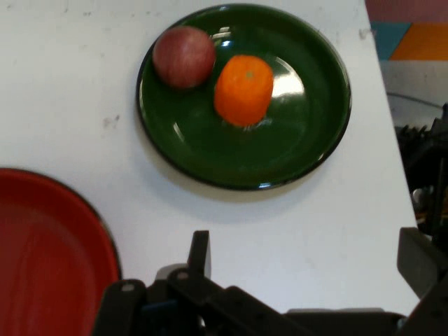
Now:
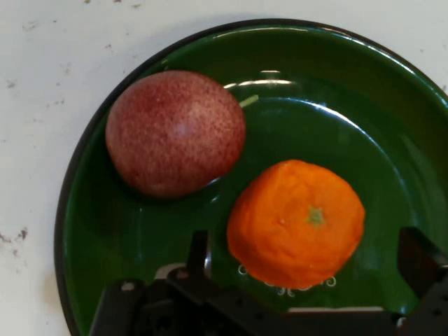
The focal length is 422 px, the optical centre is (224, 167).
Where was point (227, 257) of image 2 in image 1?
[217, 116]
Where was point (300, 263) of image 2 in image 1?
[245, 95]
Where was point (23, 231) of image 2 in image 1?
[117, 116]
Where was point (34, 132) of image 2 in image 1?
[114, 75]
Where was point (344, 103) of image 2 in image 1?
[266, 42]
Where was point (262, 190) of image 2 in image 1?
[225, 70]
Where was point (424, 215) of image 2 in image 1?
[313, 86]
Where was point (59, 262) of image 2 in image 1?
[139, 114]
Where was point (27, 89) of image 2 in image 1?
[107, 57]
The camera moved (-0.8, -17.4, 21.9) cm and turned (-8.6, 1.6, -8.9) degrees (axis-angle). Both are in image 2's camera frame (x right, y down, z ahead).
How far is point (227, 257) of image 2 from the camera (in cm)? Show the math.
In image 1: (217, 116)
Lens distortion: small
With the camera's turn undone = (217, 116) rotated by (8.6, -1.6, 8.9) degrees = (218, 49)
Disparity in y = 49 - 257 = -208 px
Pixels from centre = 49 - 167 = -118 px
Depth = (focal length * move down - pixels from centre * move ahead) / disparity = (422 * (-17.4) - (-118) * 21.9) / (-208) = (-7342.8 - (-2584.2)) / (-208) = -4758.6 / (-208) = 22.9 cm
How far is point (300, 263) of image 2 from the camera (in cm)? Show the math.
In image 1: (245, 95)
Lens distortion: small
With the camera's turn undone = (245, 95) rotated by (8.6, -1.6, 8.9) degrees = (250, 31)
Disparity in y = 31 - 263 = -232 px
Pixels from centre = 31 - 167 = -136 px
Depth = (focal length * move down - pixels from centre * move ahead) / disparity = (422 * (-17.4) - (-136) * 21.9) / (-232) = (-7342.8 - (-2978.4)) / (-232) = -4364.4 / (-232) = 18.8 cm
